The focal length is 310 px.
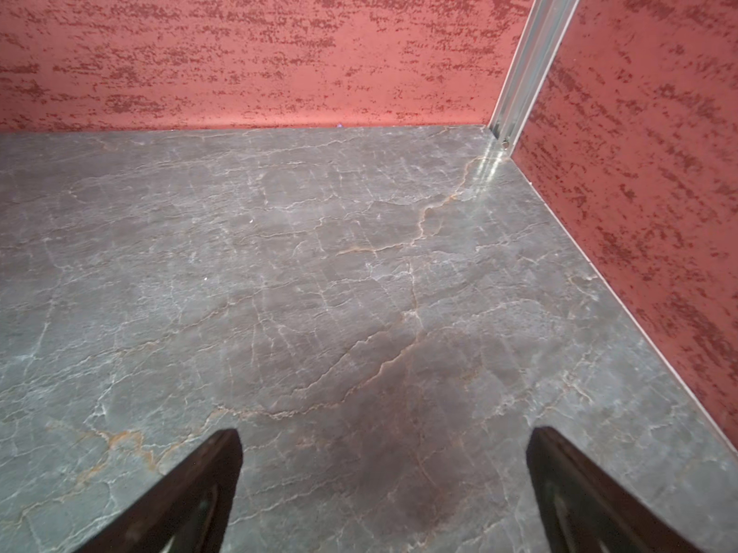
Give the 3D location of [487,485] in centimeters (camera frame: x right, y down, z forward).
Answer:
(6.7, 10.8, 17.3)

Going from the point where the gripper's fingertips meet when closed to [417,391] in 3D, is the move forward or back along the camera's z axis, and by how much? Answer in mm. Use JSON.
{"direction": "forward", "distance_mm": 104}

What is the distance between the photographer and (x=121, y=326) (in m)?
0.212

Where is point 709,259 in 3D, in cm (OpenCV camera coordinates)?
(27.4, -1.3, 23.9)

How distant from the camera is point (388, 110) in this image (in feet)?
1.349

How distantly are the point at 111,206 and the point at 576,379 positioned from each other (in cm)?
38.9

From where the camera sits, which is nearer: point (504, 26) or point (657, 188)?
point (657, 188)

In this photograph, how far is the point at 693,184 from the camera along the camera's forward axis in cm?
24.4

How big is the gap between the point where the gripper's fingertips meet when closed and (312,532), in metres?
0.097

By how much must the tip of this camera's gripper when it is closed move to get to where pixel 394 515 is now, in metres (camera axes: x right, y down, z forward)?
(0.010, 0.067, 0.067)

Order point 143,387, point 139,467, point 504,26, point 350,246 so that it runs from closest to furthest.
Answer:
point 139,467, point 143,387, point 350,246, point 504,26

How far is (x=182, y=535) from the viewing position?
81 millimetres

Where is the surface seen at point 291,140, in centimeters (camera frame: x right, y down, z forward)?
(-8.6, -14.3, 34.9)

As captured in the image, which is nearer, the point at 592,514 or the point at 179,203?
the point at 592,514

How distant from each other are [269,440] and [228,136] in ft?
0.981

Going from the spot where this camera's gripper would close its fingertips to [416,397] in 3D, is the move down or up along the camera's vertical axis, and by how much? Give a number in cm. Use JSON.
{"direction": "down", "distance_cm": 2.2}

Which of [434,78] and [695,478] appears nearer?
[695,478]

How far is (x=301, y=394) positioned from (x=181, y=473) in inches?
4.80

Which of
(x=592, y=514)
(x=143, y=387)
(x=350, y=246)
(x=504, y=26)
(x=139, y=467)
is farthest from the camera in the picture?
(x=504, y=26)

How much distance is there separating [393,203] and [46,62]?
1.192 ft

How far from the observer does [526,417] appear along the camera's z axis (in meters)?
0.195

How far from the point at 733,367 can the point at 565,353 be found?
0.466 ft

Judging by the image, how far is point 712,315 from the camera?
0.793 ft

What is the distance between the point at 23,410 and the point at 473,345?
270 millimetres

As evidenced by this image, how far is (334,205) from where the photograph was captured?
11.60 inches

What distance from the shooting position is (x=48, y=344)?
0.201m

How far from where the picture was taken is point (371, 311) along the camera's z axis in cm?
23.3
